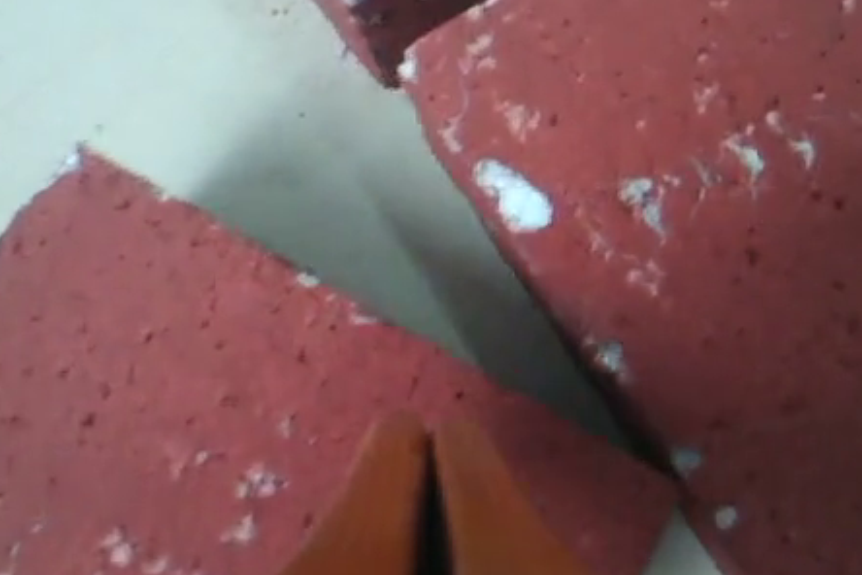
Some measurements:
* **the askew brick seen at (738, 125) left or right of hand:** right
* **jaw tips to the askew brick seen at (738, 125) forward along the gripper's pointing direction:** 4.8 cm
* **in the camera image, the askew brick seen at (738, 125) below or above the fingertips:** above
